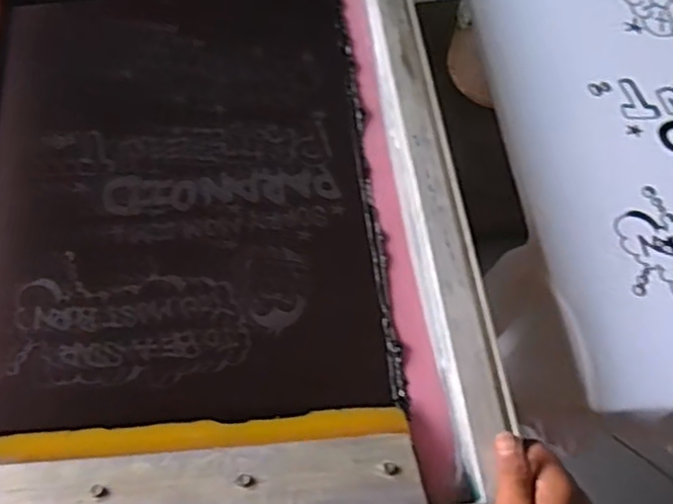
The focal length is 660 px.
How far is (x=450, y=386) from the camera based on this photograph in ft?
1.69

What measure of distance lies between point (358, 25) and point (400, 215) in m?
0.21

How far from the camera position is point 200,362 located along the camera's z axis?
0.50 metres

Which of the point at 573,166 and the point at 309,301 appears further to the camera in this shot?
the point at 573,166

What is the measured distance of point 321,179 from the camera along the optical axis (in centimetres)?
57.8

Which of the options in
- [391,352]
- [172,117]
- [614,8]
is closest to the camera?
[391,352]

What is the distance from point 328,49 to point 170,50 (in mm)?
153

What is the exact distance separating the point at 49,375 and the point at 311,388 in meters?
0.20

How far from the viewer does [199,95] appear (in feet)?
1.99

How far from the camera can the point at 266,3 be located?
65.3cm

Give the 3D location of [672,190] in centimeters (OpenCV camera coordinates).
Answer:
(29.4, -5.5, 63.5)

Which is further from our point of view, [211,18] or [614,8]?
[614,8]

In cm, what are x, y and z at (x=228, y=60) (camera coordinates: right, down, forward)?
(-10.7, -18.6, 62.3)

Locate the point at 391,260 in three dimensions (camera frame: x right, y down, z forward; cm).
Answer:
(4.2, 0.7, 55.3)

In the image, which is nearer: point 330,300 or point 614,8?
point 330,300

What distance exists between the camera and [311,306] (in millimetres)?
527

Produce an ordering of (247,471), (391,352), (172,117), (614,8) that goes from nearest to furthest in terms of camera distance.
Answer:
(247,471) < (391,352) < (172,117) < (614,8)

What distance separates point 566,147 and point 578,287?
14.4 cm

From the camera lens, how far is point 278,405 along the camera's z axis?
49.2 centimetres

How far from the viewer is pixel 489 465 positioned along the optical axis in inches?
18.29

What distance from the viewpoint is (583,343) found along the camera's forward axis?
22.21 inches

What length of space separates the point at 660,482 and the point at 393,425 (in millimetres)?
1290

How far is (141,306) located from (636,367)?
1.298 ft
